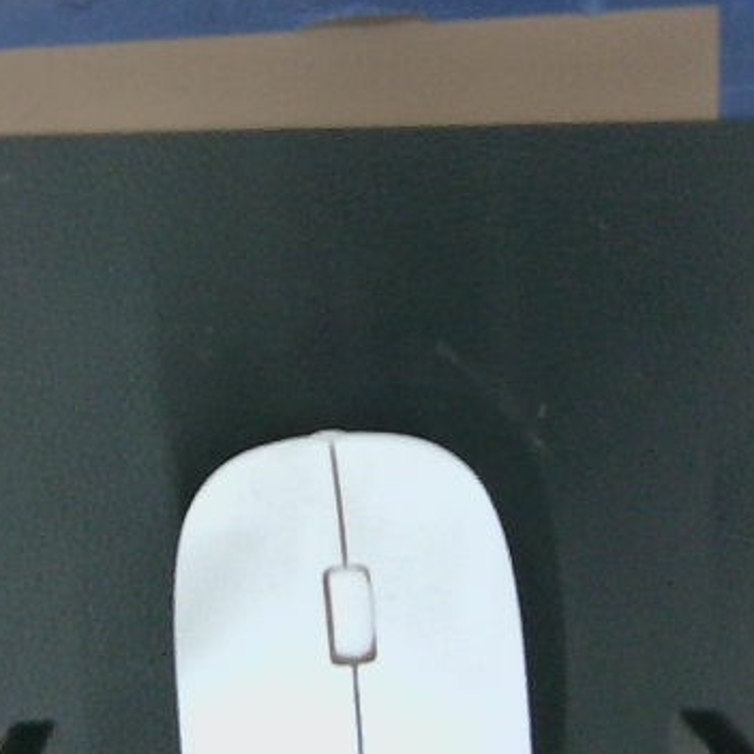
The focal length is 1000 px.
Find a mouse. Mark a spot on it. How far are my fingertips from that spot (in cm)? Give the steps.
Where the fingertips would meet: at (358, 740), depth ≈ 16.0 cm
Mouse: at (354, 675), depth ≈ 16.2 cm
Ahead = object depth − fingertip depth = 16.2 − 16.0 = 0.2 cm
Right of the fingertips ≈ 0.0 cm
Down from the fingertips ≈ -1.0 cm
Total distance = √(ahead² + right² + down²) = √(0.2² + 0.0² + (-1.0)²) = 1.0 cm
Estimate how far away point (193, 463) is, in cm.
17.7
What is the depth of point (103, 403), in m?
0.17
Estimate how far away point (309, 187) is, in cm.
16.9
